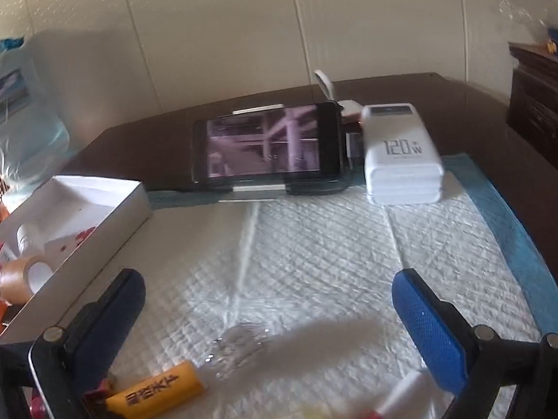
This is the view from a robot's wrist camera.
[request] Suppose a caption reads 'the phone appears on the right side of the yellow tube'. Is the caption in error?
[reply] No
[request] Would a hand coming straight in from the left edge of the frame pass the yellow tube's horizontal position before reaching the phone's?
[reply] Yes
[request] If a fog effect that thickens with distance were added to this image, which of the phone or the yellow tube would look more washed out?
[reply] The phone
[request] If a printer prints this photo starting from its bottom edge, which of the phone or the yellow tube gets printed first?
[reply] The yellow tube
[request] If the camera focused exactly on the yellow tube, would the phone be blurred because it lies in front of the focus or behind the focus?
[reply] Behind the focus
[request] If the photo were flipped upside down, which of the phone or the yellow tube would end up nearer the bottom edge?
[reply] The phone
